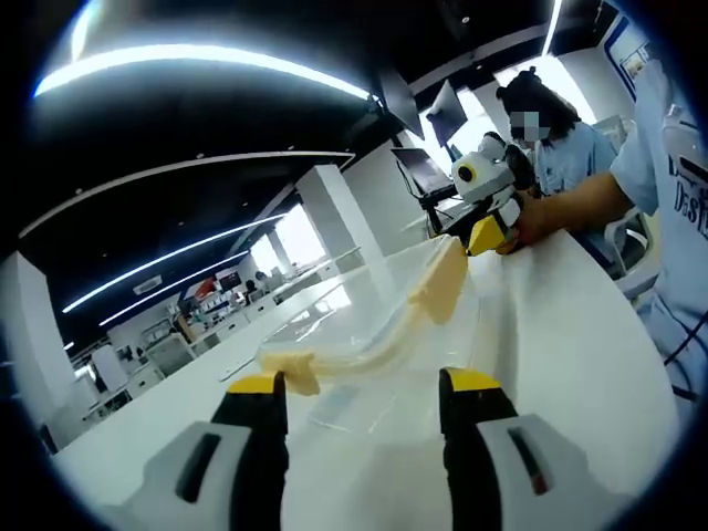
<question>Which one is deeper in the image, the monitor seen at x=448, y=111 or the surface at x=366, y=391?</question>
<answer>the monitor seen at x=448, y=111</answer>
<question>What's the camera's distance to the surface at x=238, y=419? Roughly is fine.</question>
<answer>roughly 6 cm</answer>
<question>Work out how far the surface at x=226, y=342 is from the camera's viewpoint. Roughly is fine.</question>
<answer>roughly 79 cm</answer>
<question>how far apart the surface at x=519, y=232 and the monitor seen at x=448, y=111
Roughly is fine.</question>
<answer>roughly 155 cm</answer>
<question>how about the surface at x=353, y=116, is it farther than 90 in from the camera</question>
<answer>yes</answer>
